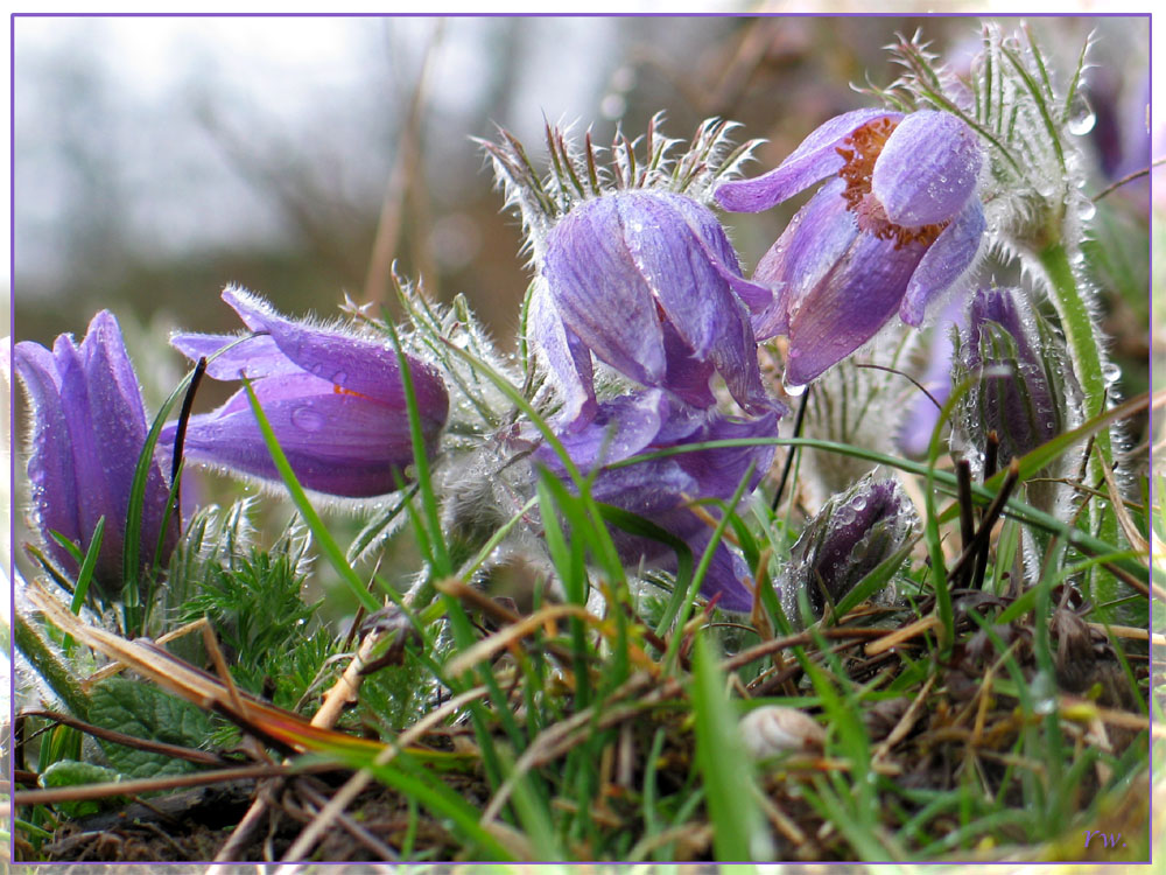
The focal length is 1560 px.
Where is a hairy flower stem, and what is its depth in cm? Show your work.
Pixel: (1089, 386)
Opposite edges: (1061, 243), (1114, 596)
Span in the image = sqrt((1114 - 1061)^2 + (596 - 243)^2) = 357 px
Real span ≈ 5.7 cm
Depth = focal length * real span / span in the image = 1560 * 5.7 / 357 = 24.9 cm
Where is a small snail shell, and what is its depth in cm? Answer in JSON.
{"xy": [780, 732], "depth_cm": 17.7}
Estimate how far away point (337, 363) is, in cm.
23.2
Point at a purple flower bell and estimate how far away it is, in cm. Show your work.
Pixel: (90, 450)
Opposite edges: (69, 336), (118, 597)
Span in the image = sqrt((118 - 69)^2 + (597 - 336)^2) = 266 px
Real span ≈ 4.0 cm
Depth = focal length * real span / span in the image = 1560 * 4.0 / 266 = 23.5 cm
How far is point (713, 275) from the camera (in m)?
0.217
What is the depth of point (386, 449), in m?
0.235
